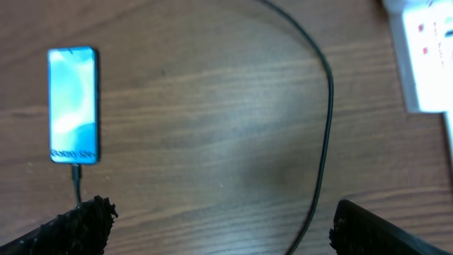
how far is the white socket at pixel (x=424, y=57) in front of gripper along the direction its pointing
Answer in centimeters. 15.5 centimetres.
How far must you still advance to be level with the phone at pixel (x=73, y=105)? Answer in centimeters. 22.1 centimetres.
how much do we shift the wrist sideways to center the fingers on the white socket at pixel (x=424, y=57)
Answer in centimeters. 19.0 centimetres to the right.
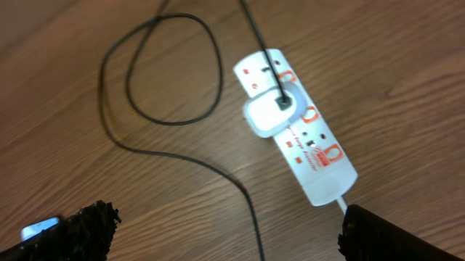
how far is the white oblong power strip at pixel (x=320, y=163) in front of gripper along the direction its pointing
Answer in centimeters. 16.7 centimetres.
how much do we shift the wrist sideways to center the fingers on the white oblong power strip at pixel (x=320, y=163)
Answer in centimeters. 10.6 centimetres to the right.
